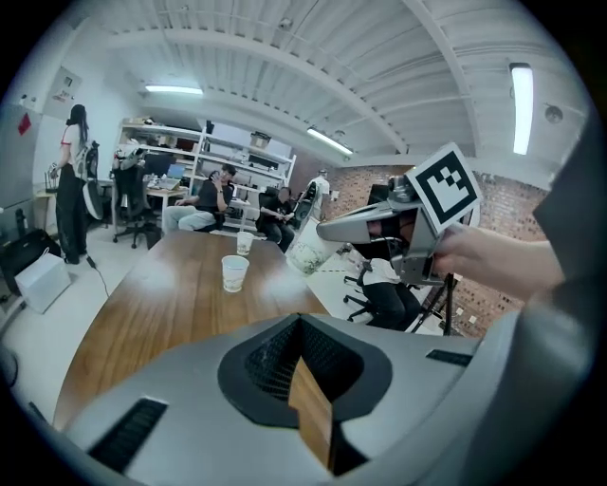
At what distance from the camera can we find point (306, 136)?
3313 millimetres

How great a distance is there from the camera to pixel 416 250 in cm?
12.1

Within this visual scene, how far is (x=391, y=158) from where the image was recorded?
2.723 metres

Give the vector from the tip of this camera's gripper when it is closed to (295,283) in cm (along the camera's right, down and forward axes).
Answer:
(-2.4, 11.4, 41.1)

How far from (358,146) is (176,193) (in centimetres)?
428.0

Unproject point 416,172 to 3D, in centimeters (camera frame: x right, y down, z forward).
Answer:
(10.5, -6.0, 10.0)

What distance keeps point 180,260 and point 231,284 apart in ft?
0.783

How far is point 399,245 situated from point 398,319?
1.205 metres

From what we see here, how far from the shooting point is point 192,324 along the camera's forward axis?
9.23 inches

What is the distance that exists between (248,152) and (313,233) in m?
3.433

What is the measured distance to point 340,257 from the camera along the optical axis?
11.143 ft

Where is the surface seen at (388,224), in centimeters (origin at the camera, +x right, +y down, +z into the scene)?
(9.5, -1.5, 13.9)

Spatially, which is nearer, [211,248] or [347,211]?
[211,248]

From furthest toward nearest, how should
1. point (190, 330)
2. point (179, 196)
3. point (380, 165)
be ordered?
point (380, 165)
point (179, 196)
point (190, 330)

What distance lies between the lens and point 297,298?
43.8 centimetres

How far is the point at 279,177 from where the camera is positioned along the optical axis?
2.968 metres

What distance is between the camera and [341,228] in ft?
0.552

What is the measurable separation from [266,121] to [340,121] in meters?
1.708

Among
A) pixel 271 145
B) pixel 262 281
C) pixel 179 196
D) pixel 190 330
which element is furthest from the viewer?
pixel 271 145

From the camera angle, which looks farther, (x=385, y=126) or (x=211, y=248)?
(x=385, y=126)

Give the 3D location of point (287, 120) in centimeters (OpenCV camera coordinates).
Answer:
(-27.3, -272.3, 271.7)

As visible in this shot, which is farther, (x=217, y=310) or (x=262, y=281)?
(x=262, y=281)

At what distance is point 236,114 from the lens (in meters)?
2.458

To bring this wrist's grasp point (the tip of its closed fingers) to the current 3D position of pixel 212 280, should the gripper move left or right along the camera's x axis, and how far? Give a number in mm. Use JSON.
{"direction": "left", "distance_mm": 275}

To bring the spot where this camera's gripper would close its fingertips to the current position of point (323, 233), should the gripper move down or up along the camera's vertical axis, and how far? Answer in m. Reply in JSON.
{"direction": "up", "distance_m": 0.061}

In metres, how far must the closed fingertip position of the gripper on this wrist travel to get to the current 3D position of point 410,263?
0.126

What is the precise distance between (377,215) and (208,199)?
6.341ft
